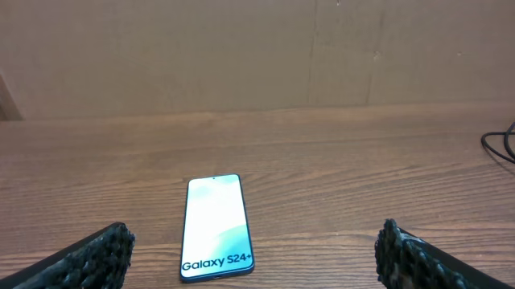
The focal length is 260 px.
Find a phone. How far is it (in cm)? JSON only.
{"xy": [217, 256], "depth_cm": 26.8}
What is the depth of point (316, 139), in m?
0.49
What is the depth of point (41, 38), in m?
0.53
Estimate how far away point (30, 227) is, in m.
0.32
